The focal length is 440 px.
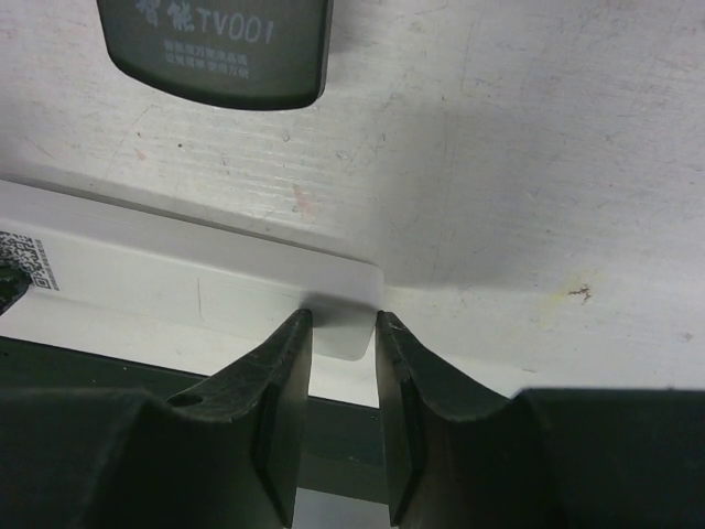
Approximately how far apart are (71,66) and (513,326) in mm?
170

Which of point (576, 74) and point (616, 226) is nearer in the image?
point (576, 74)

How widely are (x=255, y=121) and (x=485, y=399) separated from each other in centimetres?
9.7

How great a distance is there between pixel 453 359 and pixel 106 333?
0.565ft

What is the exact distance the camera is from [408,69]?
109 millimetres

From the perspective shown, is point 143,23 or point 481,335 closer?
point 143,23

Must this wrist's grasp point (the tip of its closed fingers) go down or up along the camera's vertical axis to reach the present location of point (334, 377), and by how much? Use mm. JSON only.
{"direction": "down", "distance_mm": 38}

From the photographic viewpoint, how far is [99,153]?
142mm

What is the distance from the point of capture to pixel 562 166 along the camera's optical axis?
12.0 centimetres

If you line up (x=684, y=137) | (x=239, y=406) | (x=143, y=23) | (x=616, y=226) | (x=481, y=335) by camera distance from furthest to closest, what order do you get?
(x=481, y=335) → (x=616, y=226) → (x=684, y=137) → (x=143, y=23) → (x=239, y=406)

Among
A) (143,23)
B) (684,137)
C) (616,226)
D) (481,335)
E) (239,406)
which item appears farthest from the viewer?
(481,335)

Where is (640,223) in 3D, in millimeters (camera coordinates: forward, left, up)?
(128, -86, 12)

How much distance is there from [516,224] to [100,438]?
0.13 m

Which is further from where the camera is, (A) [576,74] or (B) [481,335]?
(B) [481,335]

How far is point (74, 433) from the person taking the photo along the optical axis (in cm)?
3.1

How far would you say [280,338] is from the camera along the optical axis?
4.32 inches

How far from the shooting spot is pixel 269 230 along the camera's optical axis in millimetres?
153

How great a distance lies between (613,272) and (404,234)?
7.0 cm

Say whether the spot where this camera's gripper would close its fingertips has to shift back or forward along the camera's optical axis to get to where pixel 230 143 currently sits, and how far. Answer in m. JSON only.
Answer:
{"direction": "back", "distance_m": 0.018}

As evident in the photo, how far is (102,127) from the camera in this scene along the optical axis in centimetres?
13.4

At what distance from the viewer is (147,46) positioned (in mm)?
89

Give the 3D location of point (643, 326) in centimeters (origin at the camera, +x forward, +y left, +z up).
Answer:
(15.7, -10.7, -2.3)

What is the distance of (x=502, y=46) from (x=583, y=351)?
12.4 centimetres

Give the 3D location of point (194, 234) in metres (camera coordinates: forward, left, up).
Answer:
(0.148, 0.053, 0.010)

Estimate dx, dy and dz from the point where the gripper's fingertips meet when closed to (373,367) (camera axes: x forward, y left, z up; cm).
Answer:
(5.3, -1.4, -3.0)

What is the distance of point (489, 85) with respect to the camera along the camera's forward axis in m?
0.11

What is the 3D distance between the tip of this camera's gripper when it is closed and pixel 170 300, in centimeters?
6.1
